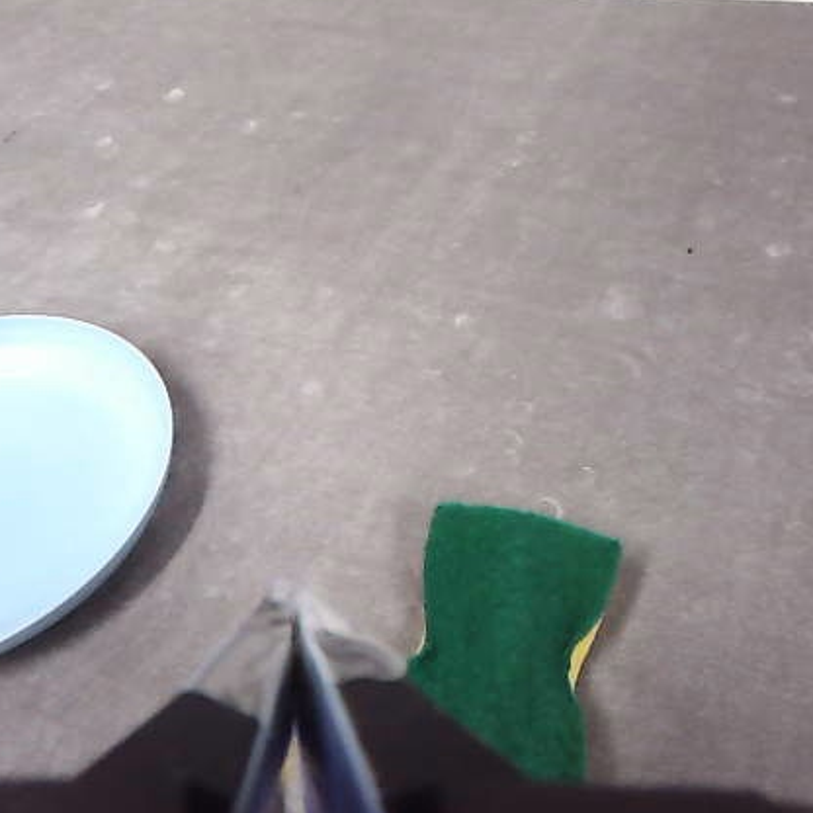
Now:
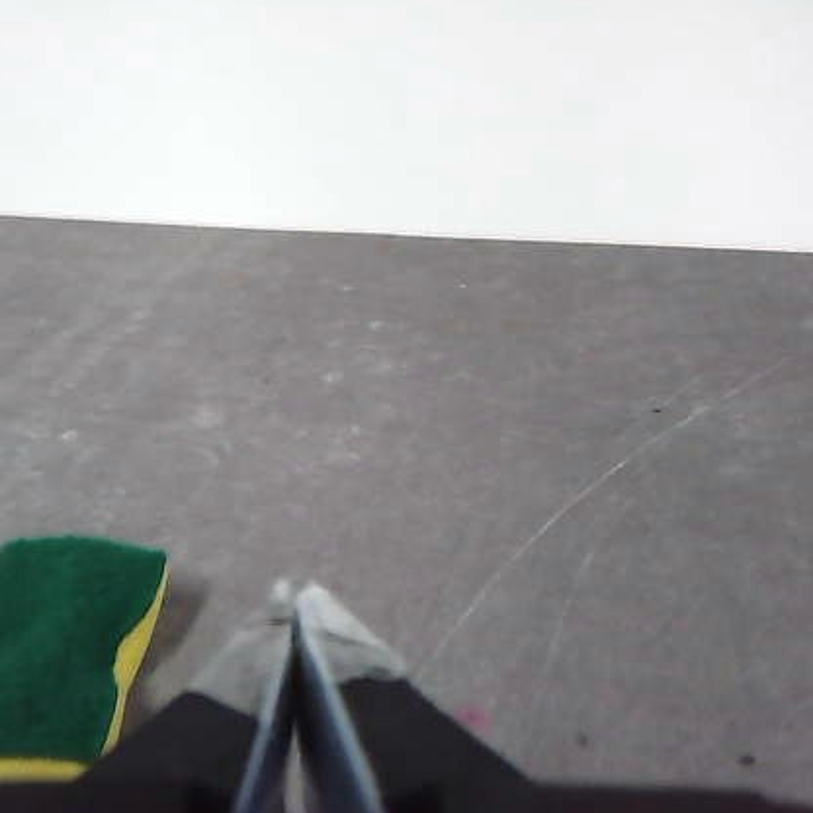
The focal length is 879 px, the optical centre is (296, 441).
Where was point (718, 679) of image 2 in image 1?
out of view
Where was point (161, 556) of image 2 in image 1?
[613, 544]
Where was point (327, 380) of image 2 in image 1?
[772, 255]
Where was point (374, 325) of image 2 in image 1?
out of view
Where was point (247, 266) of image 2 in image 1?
[650, 59]
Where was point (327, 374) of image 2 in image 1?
[771, 245]
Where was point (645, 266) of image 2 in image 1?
out of view
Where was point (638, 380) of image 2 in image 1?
out of view
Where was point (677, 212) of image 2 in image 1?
out of view
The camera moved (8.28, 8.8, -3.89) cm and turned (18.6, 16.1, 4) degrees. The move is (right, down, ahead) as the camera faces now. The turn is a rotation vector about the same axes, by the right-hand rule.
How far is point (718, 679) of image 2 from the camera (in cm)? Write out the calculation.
Same point in image 1: out of view, so can't triangulate
Depth ≈ 32.6 cm
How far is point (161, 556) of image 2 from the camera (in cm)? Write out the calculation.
Same point in image 1: (613, 544)
Lens distortion: small
Without the rotation = (613, 544) rotated by (-18.6, -16.1, -4) degrees = (384, 825)
Shift in y = 825 − 556 = 269 px
Pixels from centre = 825 − 441 = 384 px
Depth = (focal length × move down − pixels from centre × move ahead) / shift = (879 × 8.8 − 384 × (-3.89)) / 269 = (7735.2 − (-1493.76)) / 269 = 9228.96 / 269 = 34.3 cm
